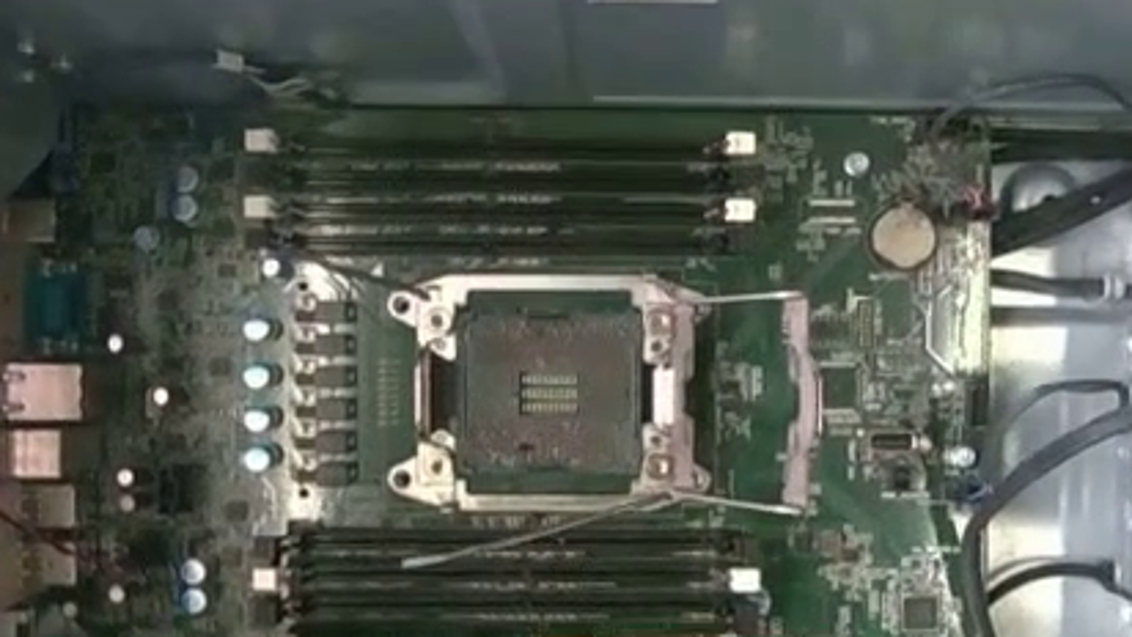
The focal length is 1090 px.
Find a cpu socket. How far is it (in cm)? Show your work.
Location: (556, 374)
Edges: (416, 394), (685, 394)
Span in pixels = 685 − 416 = 269 px
True span ≈ 8.6 cm
Distance = focal length × true span ÷ span in pixels = 1090 × 8.6 ÷ 269 = 34.8 cm
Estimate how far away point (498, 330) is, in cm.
35.0
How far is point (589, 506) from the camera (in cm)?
35.3
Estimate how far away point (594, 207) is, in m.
0.35
